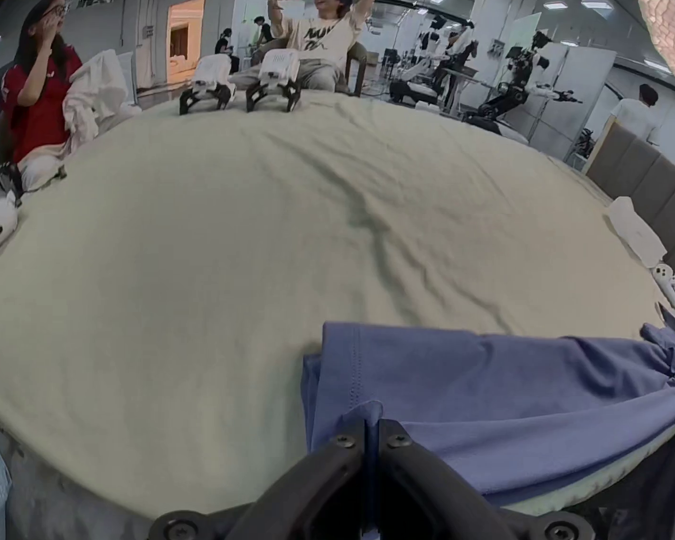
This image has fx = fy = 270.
Q: Measure pixel [505, 375] to pixel [400, 153], straight line. Report lengths in centimeters.
A: 42.8 centimetres.
Q: Depth estimate for pixel [400, 153], please. Report lengths in centimeters.
A: 46.1 centimetres.
Q: What's the z-distance of pixel [403, 153] from the camera, in centimeters?
A: 46.6 centimetres.
Q: Checking: how far is pixel [403, 153] from pixel [447, 218], in centimeters?
A: 21.7 centimetres.
Q: What distance separates pixel [364, 309] from pixel [541, 363], in centimeters?
A: 14.1 centimetres.
Q: At what distance from the camera does pixel [364, 309] appear, in centimeters?
A: 20.2 centimetres.
Q: How far is pixel [505, 375] from me, looking through this camera, in centimeters?
A: 14.0 centimetres.
